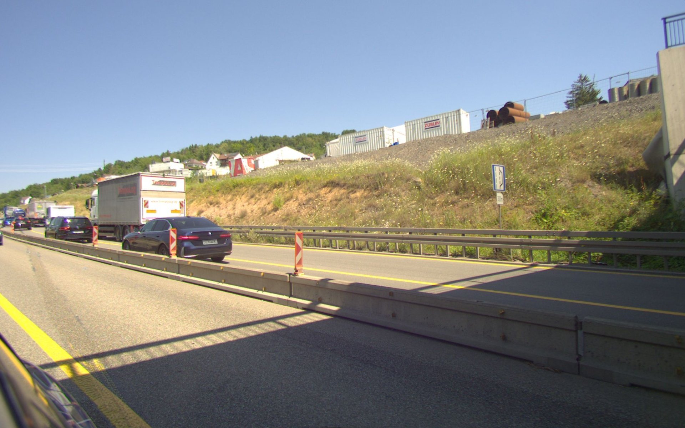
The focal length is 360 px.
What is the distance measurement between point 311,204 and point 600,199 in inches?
628

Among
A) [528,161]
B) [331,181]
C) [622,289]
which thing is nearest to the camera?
[622,289]

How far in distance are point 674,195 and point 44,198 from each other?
66.3 m

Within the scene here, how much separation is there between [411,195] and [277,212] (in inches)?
415

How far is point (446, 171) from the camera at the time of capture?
19028mm

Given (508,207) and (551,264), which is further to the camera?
(508,207)

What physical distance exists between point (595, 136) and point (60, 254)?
82.5 ft

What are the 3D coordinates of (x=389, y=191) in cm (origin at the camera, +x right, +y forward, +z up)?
(304, 2073, 121)

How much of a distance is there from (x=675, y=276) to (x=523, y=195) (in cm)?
815

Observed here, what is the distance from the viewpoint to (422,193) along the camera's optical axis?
1884 centimetres

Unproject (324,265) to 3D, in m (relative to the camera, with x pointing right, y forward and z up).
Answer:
(-0.36, 10.55, -1.52)

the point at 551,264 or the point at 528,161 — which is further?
the point at 528,161

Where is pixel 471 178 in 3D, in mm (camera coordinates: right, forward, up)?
(6724, 17798, 1664)

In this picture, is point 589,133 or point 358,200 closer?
point 589,133

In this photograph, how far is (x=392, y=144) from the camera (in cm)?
4166

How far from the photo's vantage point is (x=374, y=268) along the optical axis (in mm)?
9752

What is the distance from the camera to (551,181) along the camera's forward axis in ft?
50.1

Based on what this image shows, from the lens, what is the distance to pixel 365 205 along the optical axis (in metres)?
20.7

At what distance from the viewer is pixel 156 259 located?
9.11 meters

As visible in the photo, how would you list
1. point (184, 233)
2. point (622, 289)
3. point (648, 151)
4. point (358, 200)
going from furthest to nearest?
point (358, 200) → point (648, 151) → point (184, 233) → point (622, 289)

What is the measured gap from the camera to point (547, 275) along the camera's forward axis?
8130 mm

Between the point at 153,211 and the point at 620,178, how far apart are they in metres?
22.1

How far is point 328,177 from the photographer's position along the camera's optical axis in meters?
26.0
